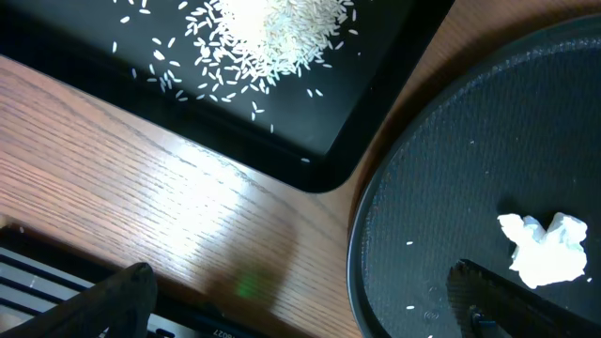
the tissue seen at column 549, row 254 horizontal offset from tool tip - right 203 millimeters
Camera frame vertical offset sign from the gripper axis for the shallow black tray seen at column 59, row 34 - up
end effector to the tissue seen at column 549, row 254 axial - 121 millimeters
fingertips to the shallow black tray seen at column 59, row 34 along approach axis - 141 millimeters
